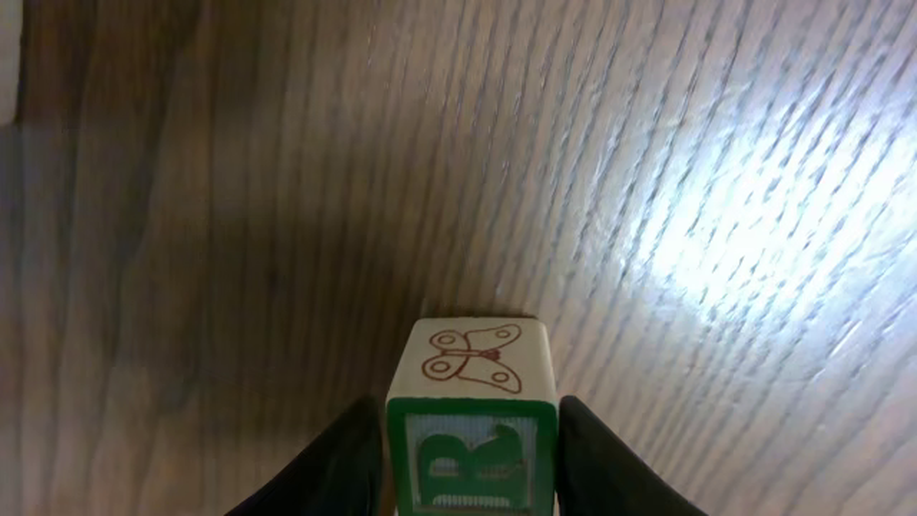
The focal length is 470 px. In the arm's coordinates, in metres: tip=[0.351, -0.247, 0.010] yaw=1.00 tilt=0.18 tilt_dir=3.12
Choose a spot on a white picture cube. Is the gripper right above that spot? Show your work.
White picture cube: at (473, 393)
Spot straight below the gripper: (457, 423)
Error right in the picture ≈ 0.004 m
Error up in the picture ≈ 0.014 m
Picture right, in the arm's axes = (cos(yaw), sin(yaw)) = (cos(1.00), sin(1.00)) = (0.540, 0.841)
Picture up, in the arm's axes = (-sin(yaw), cos(yaw)) = (-0.841, 0.540)
Move = error right * picture right + error up * picture up = 0.004 * (0.540, 0.841) + 0.014 * (-0.841, 0.540) = (-0.010, 0.011) m
Target = tip + move = (0.351, -0.247) + (-0.010, 0.011) = (0.341, -0.236) m
Length of the move = sqrt((-0.010)^2 + 0.011^2) = 0.015 m
Lined up (within 0.02 m)? 0.015 < 0.02, so yes
